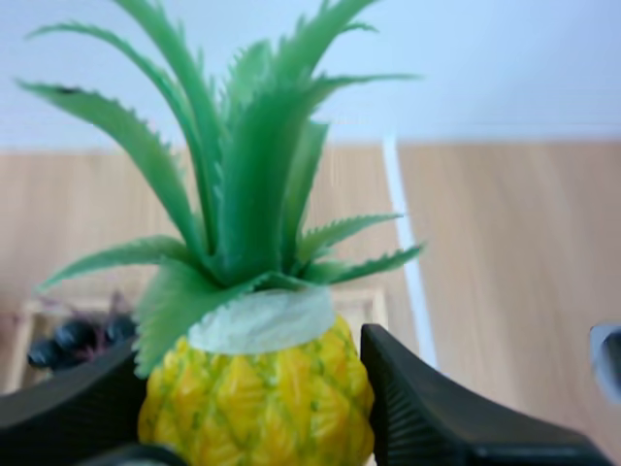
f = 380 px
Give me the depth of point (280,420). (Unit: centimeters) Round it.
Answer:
8
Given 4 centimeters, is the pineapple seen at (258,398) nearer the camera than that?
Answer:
nope
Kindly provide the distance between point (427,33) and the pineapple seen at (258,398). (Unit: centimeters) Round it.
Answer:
27
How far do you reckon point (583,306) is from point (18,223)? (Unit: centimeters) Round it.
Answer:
49
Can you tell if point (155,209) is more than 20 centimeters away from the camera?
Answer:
yep
